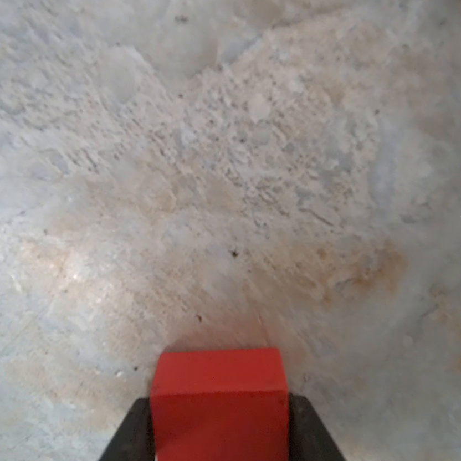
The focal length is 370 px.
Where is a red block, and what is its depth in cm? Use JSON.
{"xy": [218, 394], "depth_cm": 8.3}
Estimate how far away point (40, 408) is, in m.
0.100
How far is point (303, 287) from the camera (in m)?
0.091
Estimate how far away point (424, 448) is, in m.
0.102
